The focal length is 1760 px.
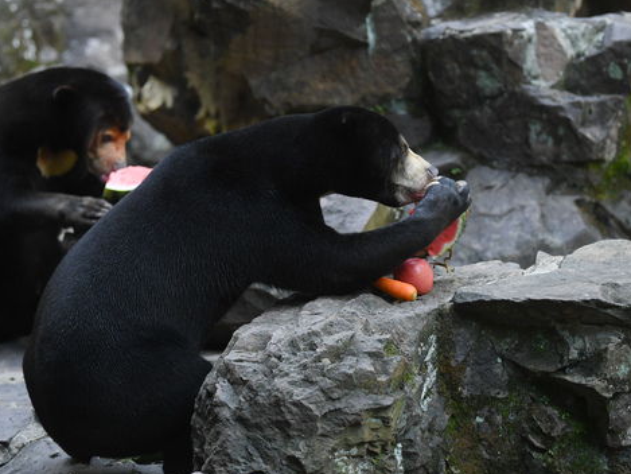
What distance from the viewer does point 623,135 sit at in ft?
41.0

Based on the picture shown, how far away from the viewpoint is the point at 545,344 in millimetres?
6100

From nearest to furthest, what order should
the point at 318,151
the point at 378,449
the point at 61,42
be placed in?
the point at 378,449, the point at 318,151, the point at 61,42

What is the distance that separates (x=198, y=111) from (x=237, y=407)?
350 inches

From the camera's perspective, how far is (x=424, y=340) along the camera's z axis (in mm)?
6291

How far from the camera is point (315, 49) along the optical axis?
41.7 ft

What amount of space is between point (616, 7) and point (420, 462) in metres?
13.0

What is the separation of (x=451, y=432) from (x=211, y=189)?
137 centimetres

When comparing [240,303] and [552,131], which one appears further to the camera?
[552,131]

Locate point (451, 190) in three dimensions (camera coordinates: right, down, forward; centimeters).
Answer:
(56, -19, 726)

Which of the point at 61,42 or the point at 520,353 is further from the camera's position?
the point at 61,42

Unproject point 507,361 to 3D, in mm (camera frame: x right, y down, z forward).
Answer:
(687, 444, 6261)

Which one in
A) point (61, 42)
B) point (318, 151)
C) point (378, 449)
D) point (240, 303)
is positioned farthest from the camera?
point (61, 42)

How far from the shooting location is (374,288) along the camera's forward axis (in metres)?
6.99

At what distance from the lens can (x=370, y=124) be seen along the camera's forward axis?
7.11 m

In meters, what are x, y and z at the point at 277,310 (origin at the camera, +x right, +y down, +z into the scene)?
(-0.15, 0.29, 6.90)

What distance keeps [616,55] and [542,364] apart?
6.43m

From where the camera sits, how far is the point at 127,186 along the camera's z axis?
9665 mm

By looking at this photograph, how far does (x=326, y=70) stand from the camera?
505 inches

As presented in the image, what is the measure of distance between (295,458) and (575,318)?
110 cm

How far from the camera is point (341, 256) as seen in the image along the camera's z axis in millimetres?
6711

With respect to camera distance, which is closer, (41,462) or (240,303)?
(41,462)

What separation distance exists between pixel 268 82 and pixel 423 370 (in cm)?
703
